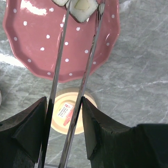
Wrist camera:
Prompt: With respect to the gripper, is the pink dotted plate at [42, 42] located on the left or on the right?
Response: left

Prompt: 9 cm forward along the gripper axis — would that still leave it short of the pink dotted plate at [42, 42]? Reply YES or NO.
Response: YES

